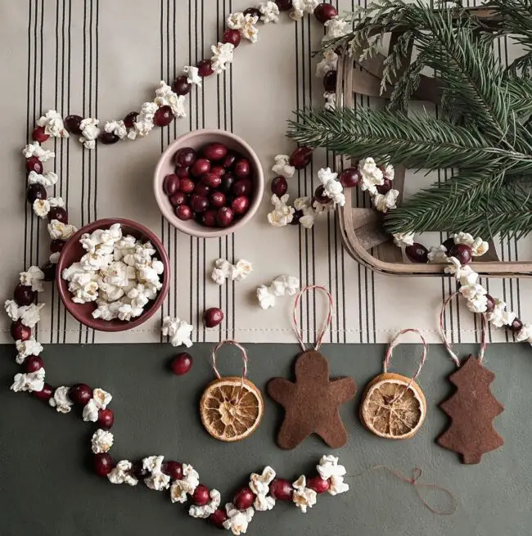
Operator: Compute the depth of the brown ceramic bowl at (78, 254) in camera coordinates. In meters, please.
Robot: Its depth is about 0.821 m.
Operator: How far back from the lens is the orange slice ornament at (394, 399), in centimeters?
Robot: About 84.5 cm.
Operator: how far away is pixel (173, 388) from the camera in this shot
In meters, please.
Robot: 0.857 m.
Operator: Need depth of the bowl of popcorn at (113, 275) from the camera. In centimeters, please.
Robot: It's 81.6 cm away.
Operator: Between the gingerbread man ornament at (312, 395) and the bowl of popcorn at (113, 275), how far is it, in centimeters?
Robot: That's roughly 22.7 cm.
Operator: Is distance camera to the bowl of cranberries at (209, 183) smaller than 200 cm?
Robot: yep
